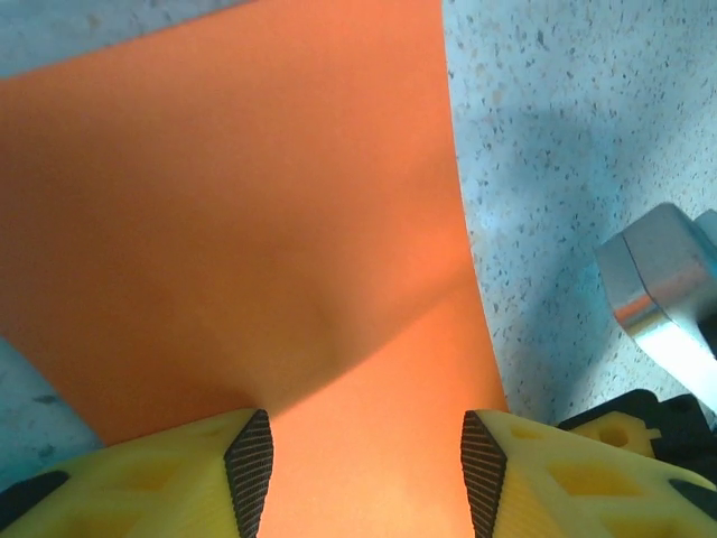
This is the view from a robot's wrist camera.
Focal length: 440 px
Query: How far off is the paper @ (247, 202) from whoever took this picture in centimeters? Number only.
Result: 8.4
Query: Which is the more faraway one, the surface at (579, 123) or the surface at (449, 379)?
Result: surface at (579, 123)
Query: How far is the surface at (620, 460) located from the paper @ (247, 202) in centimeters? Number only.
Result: 7.7
